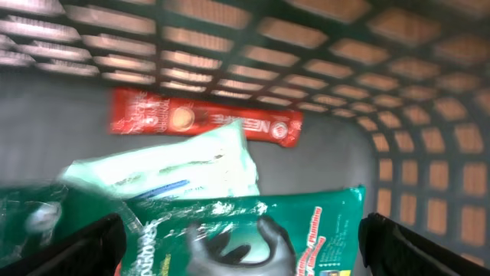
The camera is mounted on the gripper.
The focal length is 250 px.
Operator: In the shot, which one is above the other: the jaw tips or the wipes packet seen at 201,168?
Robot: the wipes packet seen at 201,168
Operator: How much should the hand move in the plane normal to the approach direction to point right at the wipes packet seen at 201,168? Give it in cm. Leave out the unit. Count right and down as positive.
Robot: (-3.5, 3.7)
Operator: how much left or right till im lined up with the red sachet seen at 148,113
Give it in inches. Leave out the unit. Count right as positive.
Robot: -2.8
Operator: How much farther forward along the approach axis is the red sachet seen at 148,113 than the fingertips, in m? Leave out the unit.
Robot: 0.104
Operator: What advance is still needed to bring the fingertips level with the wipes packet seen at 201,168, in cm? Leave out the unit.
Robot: 9.8
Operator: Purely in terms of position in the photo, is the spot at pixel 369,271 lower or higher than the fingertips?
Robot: lower
